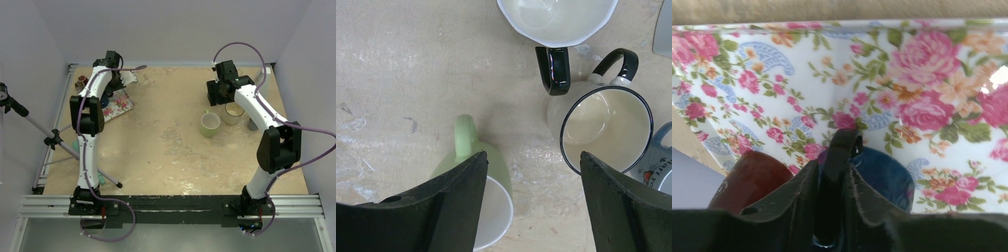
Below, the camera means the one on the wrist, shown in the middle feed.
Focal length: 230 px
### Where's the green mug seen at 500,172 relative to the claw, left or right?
left

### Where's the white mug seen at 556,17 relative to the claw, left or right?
right

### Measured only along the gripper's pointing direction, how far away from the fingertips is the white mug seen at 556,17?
17.6 centimeters

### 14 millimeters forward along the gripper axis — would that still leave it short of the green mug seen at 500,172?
yes

